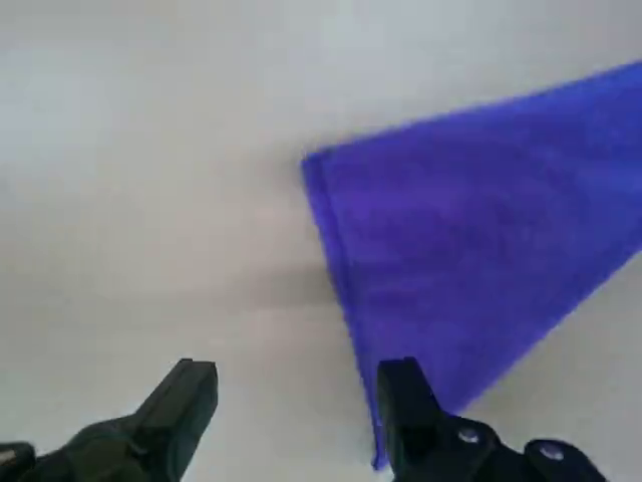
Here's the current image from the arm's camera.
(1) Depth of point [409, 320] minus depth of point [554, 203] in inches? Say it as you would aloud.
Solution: Two inches
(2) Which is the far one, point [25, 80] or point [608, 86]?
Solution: Point [25, 80]
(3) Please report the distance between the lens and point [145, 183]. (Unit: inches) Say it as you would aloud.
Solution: Eleven inches
